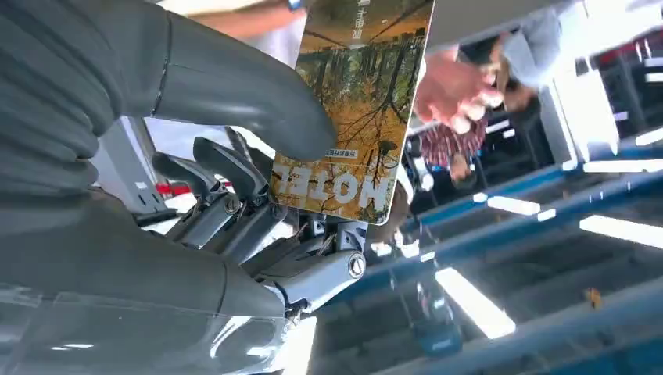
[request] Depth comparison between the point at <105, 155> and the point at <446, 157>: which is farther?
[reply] the point at <446, 157>
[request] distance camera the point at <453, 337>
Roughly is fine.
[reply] 213 centimetres
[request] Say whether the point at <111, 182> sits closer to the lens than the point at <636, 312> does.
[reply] yes
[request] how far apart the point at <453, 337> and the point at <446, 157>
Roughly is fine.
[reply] 151 centimetres
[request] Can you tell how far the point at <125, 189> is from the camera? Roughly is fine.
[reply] 125 centimetres
